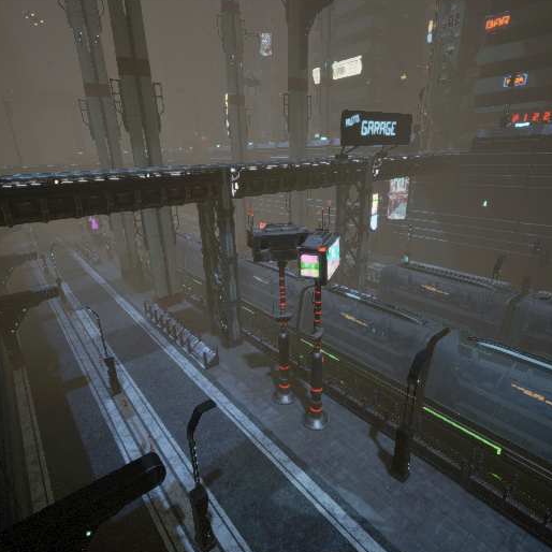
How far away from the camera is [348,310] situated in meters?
21.0

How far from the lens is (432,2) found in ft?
191

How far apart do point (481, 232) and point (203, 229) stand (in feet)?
91.9

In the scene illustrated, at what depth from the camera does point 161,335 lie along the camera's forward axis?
85.0 ft

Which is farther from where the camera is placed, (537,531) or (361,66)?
(361,66)

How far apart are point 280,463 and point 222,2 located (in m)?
44.5

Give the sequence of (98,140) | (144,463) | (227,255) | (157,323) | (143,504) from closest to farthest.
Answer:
(144,463)
(143,504)
(227,255)
(157,323)
(98,140)

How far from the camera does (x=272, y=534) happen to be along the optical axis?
12053 millimetres

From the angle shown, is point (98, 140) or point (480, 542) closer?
point (480, 542)

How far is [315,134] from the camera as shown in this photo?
2505 inches

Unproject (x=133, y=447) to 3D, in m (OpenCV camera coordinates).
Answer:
(-6.72, 8.09, 15.89)

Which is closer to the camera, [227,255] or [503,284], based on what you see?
[227,255]

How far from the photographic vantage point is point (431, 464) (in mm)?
14578

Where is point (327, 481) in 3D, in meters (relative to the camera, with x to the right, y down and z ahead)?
(2.09, 8.49, 13.98)

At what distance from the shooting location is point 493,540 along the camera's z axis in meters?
11.7

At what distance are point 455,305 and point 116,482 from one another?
21.0 m

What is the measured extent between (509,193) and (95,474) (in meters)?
37.9

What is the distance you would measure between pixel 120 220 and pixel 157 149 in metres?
12.4

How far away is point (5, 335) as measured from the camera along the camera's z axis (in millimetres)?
21200

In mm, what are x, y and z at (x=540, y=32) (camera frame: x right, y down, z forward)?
(26689, -24507, 35773)

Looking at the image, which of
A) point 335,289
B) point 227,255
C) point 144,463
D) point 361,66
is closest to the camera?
point 144,463

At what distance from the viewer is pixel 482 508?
12.8m

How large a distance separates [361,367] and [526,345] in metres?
10.4
